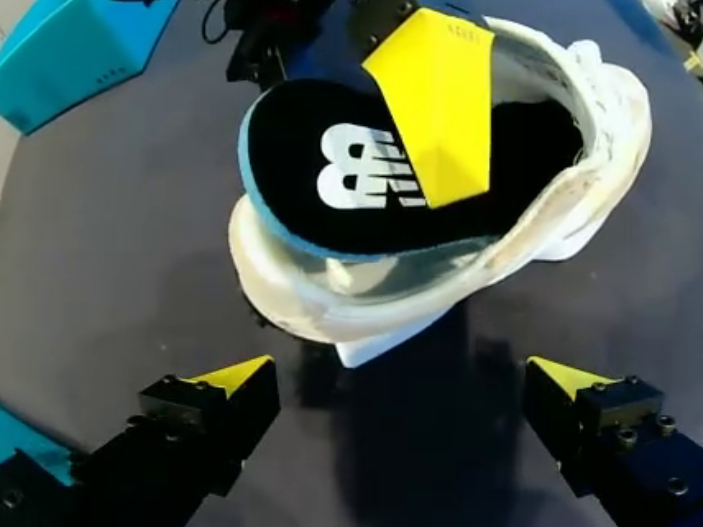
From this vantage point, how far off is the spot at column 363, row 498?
It's about 18.5 cm away.
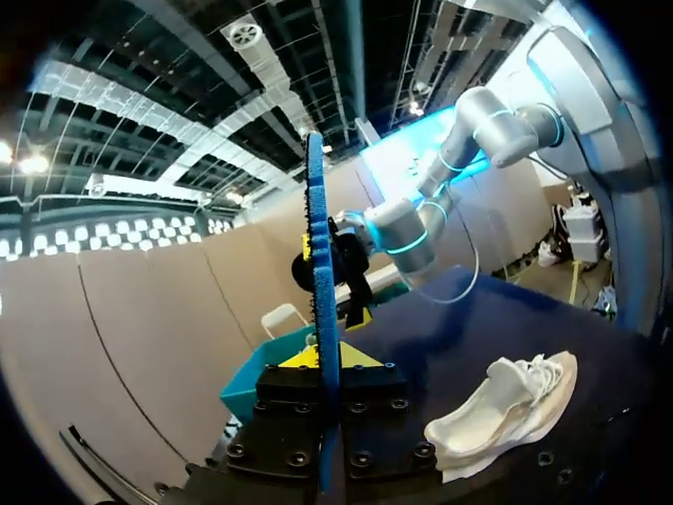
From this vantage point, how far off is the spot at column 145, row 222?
It's about 426.8 cm away.
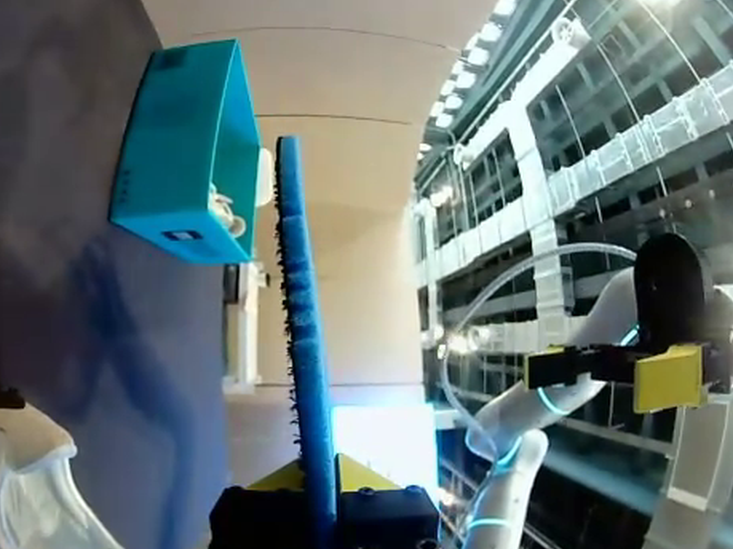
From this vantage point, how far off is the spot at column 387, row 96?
It's about 209.5 cm away.
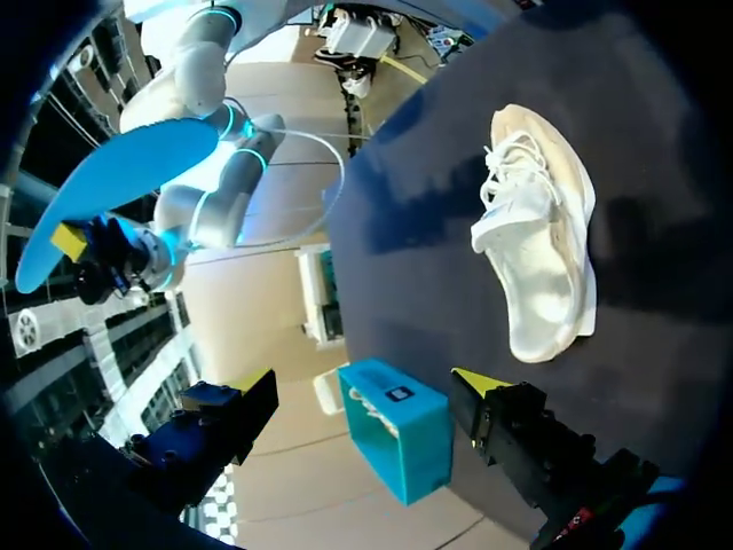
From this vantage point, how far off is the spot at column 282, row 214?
It's about 204.5 cm away.
